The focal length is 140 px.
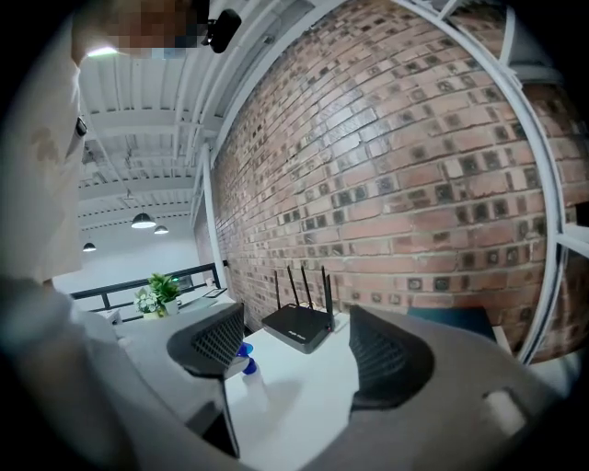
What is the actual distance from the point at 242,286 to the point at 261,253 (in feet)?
2.214

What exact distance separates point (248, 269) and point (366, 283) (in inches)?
38.75

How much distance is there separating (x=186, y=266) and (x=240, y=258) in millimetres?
3714

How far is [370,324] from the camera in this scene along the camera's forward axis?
6.4cm

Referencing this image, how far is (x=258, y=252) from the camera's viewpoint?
38.23 inches

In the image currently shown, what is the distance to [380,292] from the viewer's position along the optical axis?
1.327 feet

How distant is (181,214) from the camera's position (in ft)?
12.025

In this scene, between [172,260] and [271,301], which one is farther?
[172,260]

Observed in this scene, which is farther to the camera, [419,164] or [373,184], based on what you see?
[373,184]

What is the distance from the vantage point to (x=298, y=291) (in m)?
0.704

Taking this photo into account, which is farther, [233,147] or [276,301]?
[233,147]

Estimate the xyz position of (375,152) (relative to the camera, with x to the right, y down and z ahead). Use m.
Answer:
(0.241, -0.253, 0.361)

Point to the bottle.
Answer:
[248, 373]

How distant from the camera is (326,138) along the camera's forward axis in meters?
0.472

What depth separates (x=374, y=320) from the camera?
6.4 cm

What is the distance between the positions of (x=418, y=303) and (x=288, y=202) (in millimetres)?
650

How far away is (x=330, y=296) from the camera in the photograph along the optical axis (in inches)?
15.85

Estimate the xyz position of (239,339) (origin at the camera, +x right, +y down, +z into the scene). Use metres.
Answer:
(-0.039, 0.073, 0.078)
